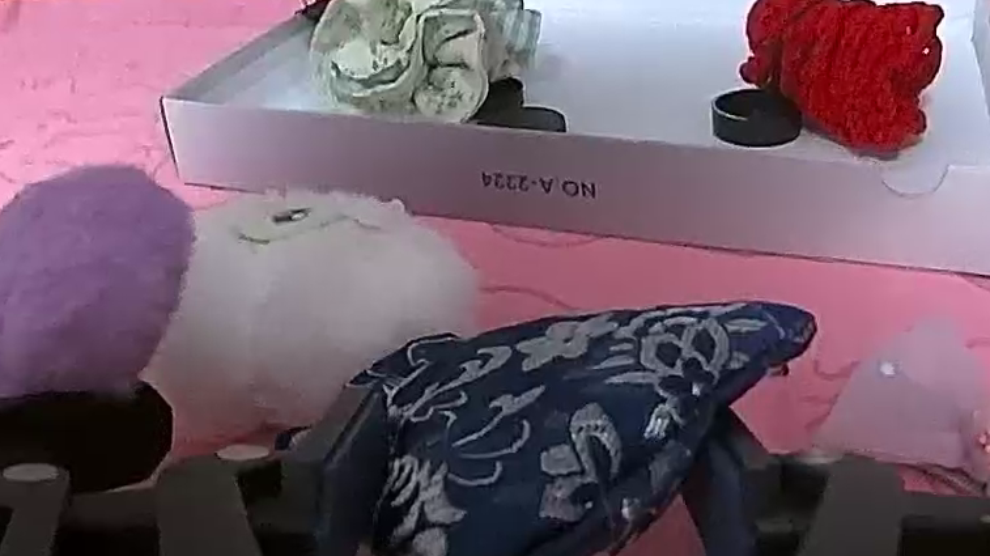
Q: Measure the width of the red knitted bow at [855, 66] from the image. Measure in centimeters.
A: about 4.9 centimeters
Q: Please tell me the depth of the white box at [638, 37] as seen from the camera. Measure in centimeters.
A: about 45.7 centimeters
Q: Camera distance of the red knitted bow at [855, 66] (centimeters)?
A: about 32.0 centimeters
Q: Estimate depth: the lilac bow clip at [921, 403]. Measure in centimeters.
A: about 19.7 centimeters
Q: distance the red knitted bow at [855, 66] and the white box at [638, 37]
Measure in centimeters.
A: about 15.3 centimeters
